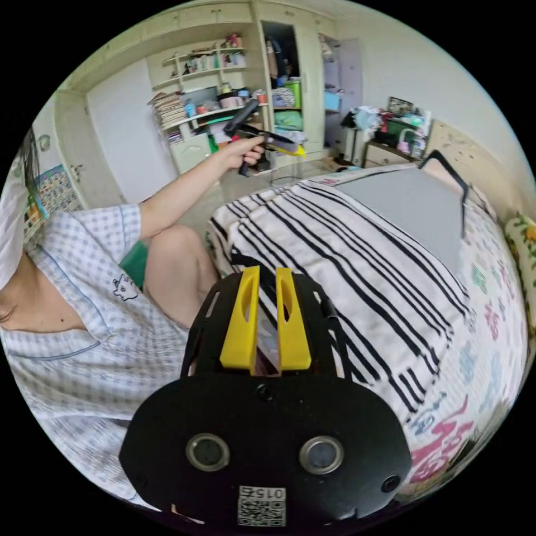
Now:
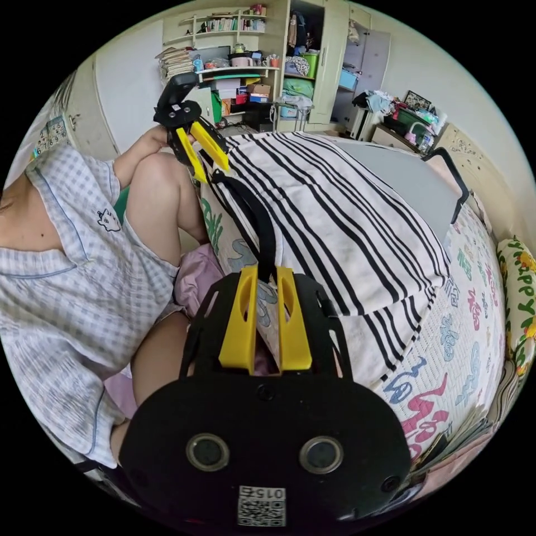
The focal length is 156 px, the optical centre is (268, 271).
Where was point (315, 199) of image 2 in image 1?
[339, 274]
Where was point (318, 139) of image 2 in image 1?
[324, 188]
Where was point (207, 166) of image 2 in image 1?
[222, 239]
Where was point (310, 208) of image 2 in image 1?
[335, 287]
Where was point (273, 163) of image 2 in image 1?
[289, 233]
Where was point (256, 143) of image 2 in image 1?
[267, 209]
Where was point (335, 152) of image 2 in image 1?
[345, 204]
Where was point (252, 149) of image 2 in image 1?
[265, 218]
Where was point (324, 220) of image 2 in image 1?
[350, 299]
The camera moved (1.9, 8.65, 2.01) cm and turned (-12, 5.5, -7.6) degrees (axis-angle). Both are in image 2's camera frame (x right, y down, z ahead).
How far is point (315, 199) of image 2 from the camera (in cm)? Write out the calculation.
Same point in image 1: (339, 274)
Lens distortion: too large to triangulate
Depth ≈ 24.2 cm
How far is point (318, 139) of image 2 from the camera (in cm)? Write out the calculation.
Same point in image 1: (324, 188)
Lens distortion: too large to triangulate
Depth ≈ 35.9 cm
